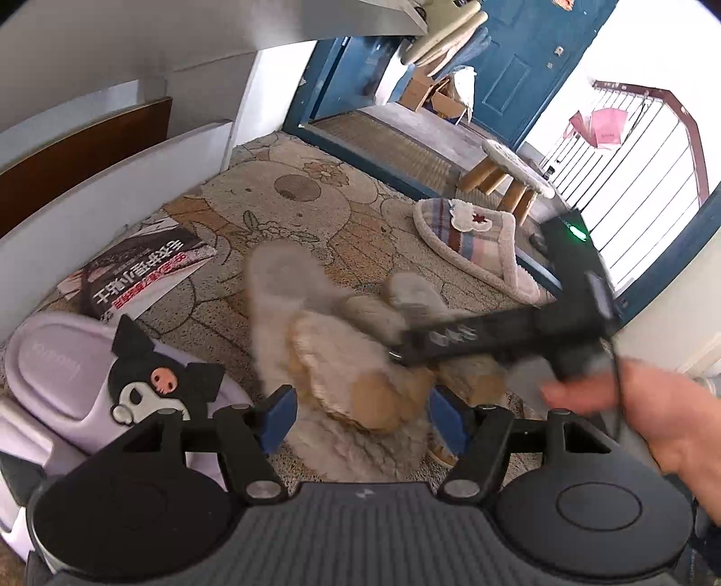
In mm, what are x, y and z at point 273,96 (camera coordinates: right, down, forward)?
(-155, -375, 485)

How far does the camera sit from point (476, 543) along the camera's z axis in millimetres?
45

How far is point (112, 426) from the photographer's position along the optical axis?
13.4 centimetres

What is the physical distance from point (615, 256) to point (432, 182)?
1.356m

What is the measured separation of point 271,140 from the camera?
0.556m

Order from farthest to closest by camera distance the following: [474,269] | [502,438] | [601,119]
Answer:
[601,119], [474,269], [502,438]

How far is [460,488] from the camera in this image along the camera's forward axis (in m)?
0.060

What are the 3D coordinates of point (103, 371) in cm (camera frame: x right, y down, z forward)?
(-20.3, 4.6, 20.5)

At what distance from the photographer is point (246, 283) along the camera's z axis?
12.98 inches

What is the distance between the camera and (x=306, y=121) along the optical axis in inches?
25.03

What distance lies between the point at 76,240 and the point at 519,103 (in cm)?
288.3

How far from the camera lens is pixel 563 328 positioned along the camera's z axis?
0.168m

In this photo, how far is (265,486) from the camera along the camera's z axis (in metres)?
0.061

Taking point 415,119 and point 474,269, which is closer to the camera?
point 474,269

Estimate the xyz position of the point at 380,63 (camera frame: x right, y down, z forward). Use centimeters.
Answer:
(4.9, -70.6, 76.8)

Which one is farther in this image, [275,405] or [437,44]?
[437,44]

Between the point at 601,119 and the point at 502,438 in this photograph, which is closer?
the point at 502,438

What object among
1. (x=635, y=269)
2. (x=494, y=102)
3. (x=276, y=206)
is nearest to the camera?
(x=276, y=206)

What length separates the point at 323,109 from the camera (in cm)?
69.0

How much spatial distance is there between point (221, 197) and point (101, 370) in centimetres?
27.6

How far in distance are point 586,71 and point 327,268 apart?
2812mm

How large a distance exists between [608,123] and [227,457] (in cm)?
193.5

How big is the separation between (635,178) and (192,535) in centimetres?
203.4
